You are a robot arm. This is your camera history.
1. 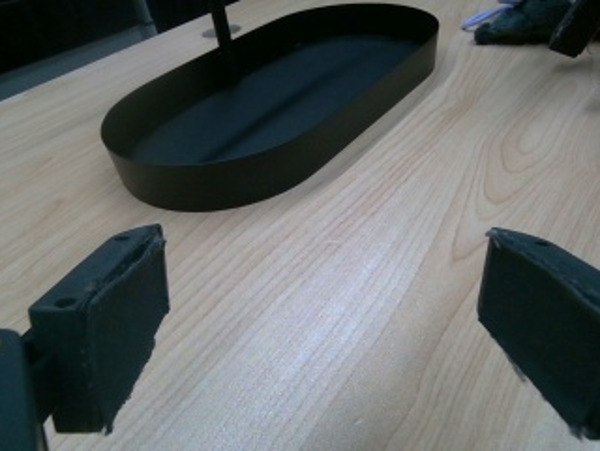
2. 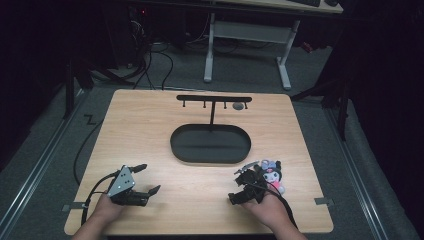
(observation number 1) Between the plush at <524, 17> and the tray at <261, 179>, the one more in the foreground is the tray.
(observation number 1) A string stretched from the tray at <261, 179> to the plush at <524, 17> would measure 277 millimeters.
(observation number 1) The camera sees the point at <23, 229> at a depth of 231 millimeters.
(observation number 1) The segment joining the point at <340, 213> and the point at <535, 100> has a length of 171 millimeters.
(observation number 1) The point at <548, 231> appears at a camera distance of 187 millimeters.
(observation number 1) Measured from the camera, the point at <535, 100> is 279 millimeters away.
